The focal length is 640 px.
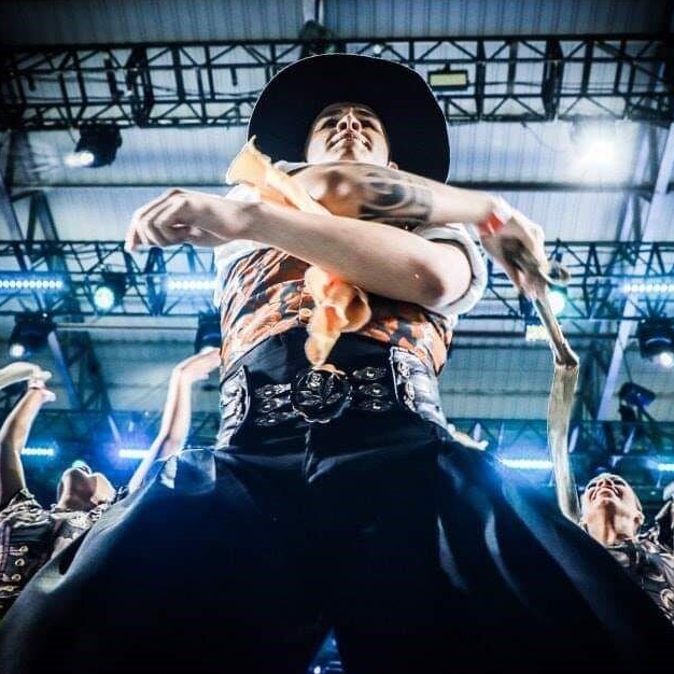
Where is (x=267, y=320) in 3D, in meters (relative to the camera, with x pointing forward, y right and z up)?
(1.10, -0.12, 0.03)

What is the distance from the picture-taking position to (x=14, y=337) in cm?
894

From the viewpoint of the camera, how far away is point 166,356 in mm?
11137

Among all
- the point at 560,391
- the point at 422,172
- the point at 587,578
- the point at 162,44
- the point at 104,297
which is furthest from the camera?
the point at 104,297

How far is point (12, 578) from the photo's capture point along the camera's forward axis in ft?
11.8

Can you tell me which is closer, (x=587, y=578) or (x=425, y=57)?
(x=587, y=578)

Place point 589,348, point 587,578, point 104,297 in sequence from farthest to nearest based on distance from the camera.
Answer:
point 589,348
point 104,297
point 587,578

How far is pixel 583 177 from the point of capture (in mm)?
8738

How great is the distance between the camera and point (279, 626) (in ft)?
2.60

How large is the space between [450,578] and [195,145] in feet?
29.6

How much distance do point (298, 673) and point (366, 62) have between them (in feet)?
4.58

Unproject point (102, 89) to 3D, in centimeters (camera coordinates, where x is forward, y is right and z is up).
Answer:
(896, -321, 338)

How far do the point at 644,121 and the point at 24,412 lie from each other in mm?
6930

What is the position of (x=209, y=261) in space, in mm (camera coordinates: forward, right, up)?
(9473, -1873, 1112)

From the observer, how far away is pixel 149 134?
29.2ft

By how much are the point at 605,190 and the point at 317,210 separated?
8.57m

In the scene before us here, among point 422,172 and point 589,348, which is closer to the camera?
point 422,172

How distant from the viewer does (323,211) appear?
3.45 ft

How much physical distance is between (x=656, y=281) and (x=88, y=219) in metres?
8.08

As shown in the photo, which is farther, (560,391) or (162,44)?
(162,44)

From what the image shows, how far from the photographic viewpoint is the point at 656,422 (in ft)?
31.6

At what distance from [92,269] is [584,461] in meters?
7.96

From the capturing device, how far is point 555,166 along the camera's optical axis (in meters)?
8.76
